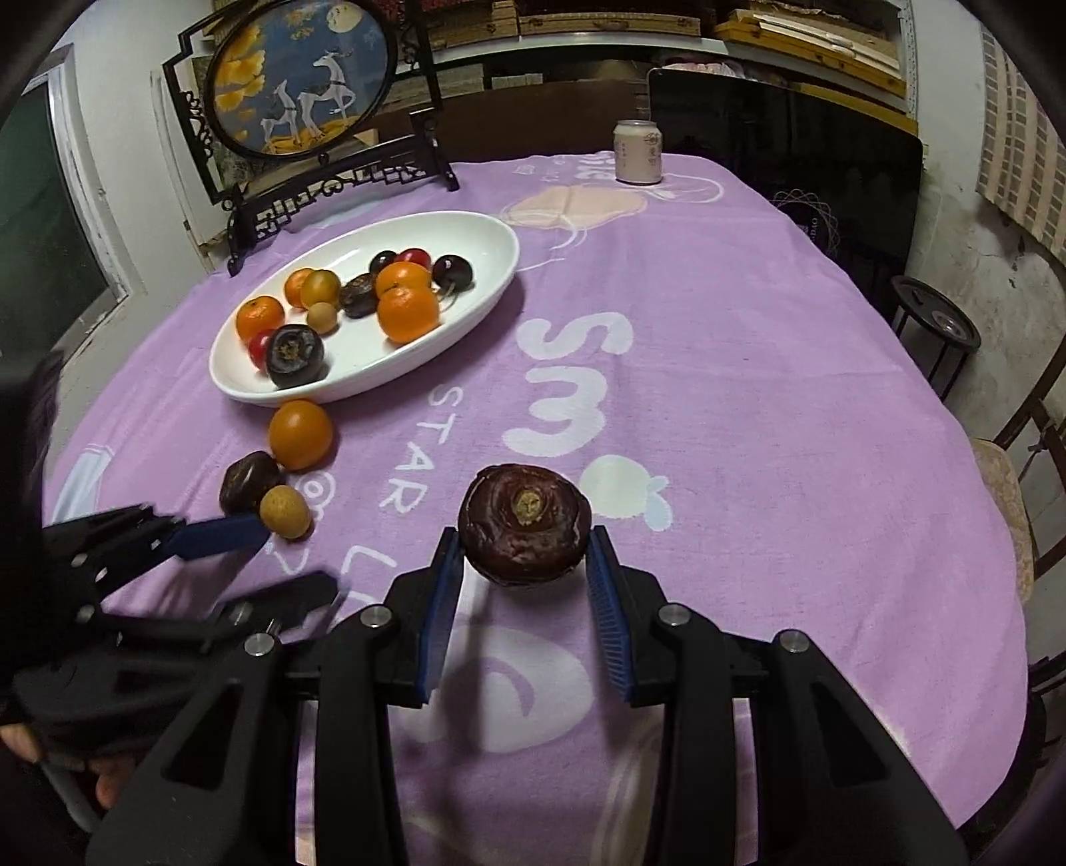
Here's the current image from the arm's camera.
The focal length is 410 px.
which is deeper the dark purple wrinkly fruit @ (524, 518) or the white plate @ (494, 242)
Use a full sentence.
=> Between the dark purple wrinkly fruit @ (524, 518) and the white plate @ (494, 242), the greater distance from the camera belongs to the white plate.
Who's farther from the camera here, the orange @ (301, 428) or the small can @ (638, 139)? Use a full sentence.
=> Looking at the orange @ (301, 428) and the small can @ (638, 139), the one further back is the small can.
Could you tell me the width of the dark purple wrinkly fruit @ (524, 518)? Use a full sentence.
=> The estimated width of the dark purple wrinkly fruit @ (524, 518) is 3.8 centimetres.
